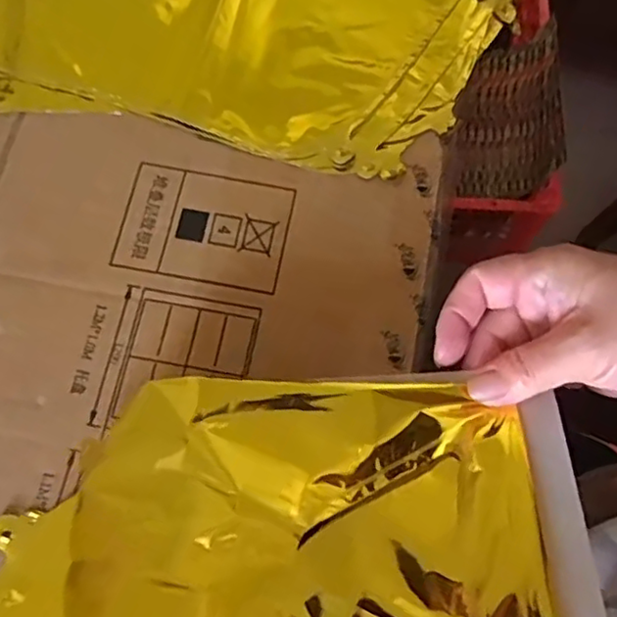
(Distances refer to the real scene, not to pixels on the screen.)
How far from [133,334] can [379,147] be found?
0.577 ft

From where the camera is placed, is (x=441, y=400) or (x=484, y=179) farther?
(x=484, y=179)

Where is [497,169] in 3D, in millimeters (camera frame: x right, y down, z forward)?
(200, -145, 685)

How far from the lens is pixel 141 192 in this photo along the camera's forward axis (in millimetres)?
380

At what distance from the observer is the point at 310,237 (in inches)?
14.63

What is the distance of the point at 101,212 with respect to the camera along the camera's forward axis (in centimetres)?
37.6

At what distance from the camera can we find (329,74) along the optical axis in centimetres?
40.8

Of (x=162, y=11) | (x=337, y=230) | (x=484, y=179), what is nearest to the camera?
(x=337, y=230)

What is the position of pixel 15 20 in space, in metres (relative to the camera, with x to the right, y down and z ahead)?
(-0.176, -0.174, 0.418)

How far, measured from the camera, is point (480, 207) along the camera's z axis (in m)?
0.659

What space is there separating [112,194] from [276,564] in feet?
0.753

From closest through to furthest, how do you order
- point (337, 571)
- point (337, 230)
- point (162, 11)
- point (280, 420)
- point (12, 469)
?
point (337, 571) → point (280, 420) → point (12, 469) → point (337, 230) → point (162, 11)

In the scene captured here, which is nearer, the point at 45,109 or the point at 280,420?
the point at 280,420

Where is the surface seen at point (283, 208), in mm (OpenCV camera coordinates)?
(-13, -56, 375)

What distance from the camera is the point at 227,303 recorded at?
35.7 centimetres

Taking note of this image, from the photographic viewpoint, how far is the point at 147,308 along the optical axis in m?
0.357

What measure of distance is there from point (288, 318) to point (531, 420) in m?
0.137

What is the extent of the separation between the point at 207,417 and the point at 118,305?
0.110 meters

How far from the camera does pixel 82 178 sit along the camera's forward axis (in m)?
0.382

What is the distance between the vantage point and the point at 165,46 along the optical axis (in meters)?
0.411

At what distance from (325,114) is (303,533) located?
247mm

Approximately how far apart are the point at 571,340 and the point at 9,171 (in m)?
0.311

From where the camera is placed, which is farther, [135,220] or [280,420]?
[135,220]
